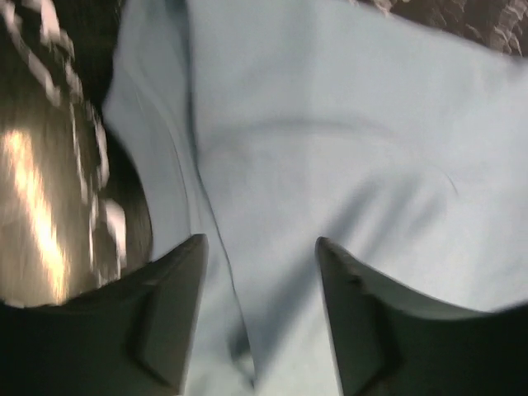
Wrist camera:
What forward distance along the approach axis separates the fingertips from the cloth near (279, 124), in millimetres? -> 82
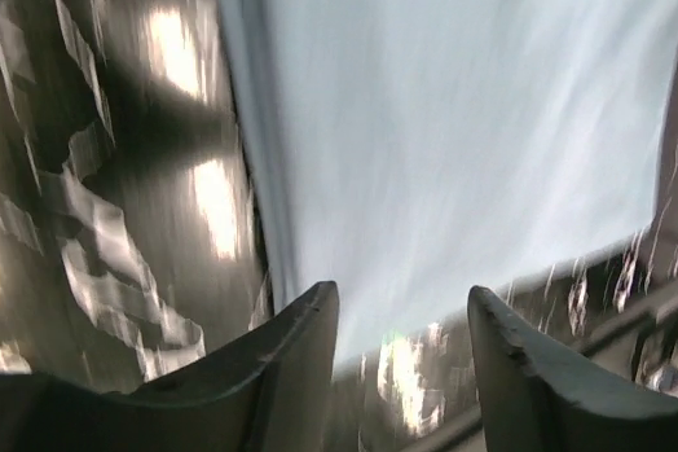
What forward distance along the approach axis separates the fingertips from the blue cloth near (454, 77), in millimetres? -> 112
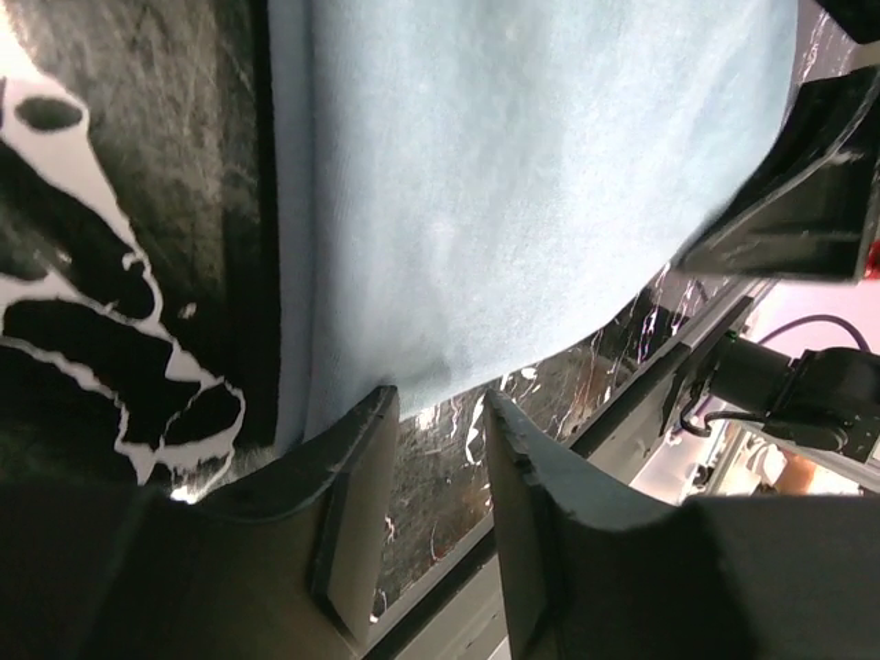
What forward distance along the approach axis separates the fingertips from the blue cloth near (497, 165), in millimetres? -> 39
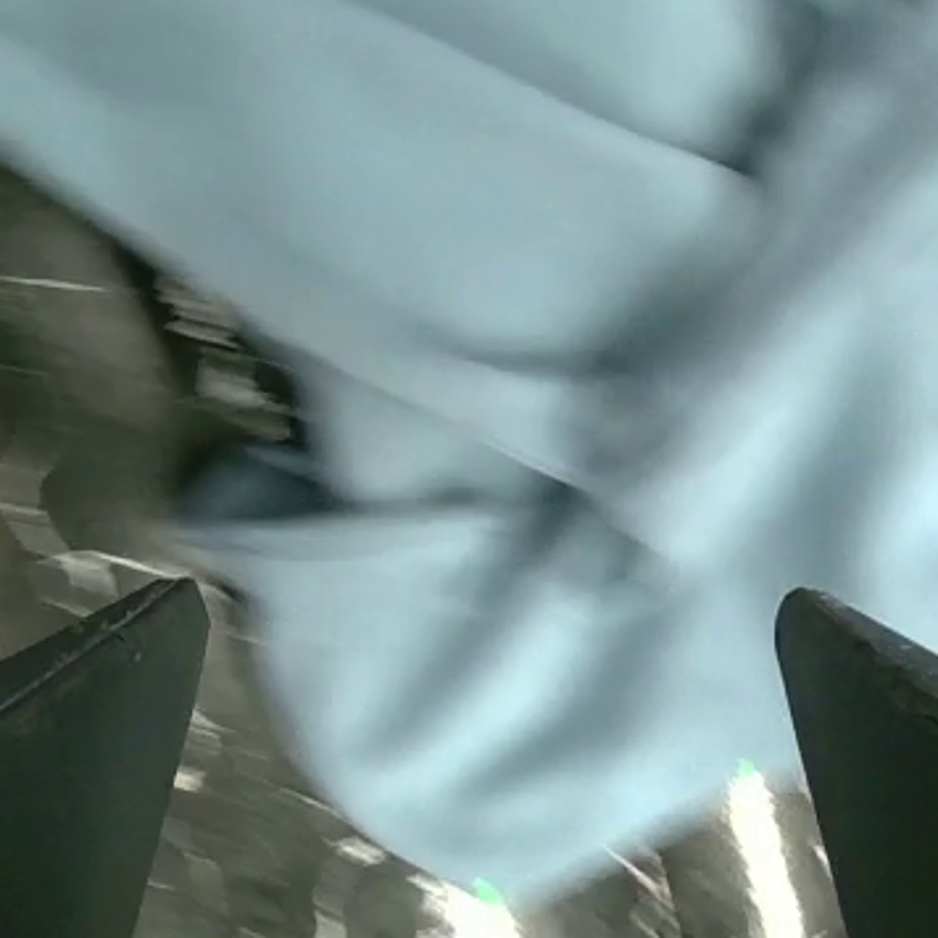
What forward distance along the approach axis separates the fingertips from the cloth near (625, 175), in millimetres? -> 99
